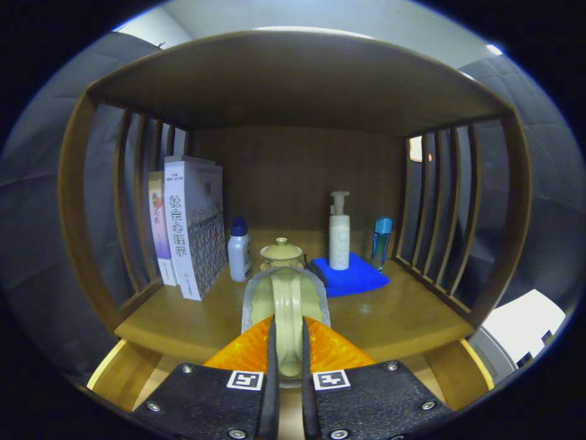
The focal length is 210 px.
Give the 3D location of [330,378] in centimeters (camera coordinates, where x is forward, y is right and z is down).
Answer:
(5.7, 1.6, 7.1)

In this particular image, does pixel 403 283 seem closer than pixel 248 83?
No

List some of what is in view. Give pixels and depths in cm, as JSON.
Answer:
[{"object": "matching pale lidded cup", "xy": [281, 252], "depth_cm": 37.7}, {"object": "blue cloth", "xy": [355, 279], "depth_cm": 34.9}, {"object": "countertop stand upright books", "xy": [191, 232], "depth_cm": 27.3}, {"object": "white pump bottle", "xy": [340, 235], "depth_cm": 40.0}, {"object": "wooden countertop", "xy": [396, 318], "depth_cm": 25.5}, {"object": "blue bottle", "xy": [380, 242], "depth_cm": 39.9}]

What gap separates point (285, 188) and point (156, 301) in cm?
37.4

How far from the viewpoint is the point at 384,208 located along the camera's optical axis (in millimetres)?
480

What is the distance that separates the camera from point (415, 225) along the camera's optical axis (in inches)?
16.57

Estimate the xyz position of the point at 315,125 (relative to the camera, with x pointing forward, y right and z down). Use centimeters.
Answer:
(41.7, 5.0, -24.4)

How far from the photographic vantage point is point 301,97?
0.27 meters

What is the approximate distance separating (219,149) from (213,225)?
21.4cm

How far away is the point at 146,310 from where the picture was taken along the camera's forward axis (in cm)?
23.6

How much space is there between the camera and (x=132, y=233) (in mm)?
250

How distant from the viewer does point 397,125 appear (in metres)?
0.34

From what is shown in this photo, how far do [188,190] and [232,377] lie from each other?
0.868 feet

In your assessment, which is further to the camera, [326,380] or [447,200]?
[447,200]

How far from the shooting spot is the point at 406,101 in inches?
8.72

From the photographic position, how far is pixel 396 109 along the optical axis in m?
0.26

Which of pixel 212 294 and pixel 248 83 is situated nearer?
pixel 248 83

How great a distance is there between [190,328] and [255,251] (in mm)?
282
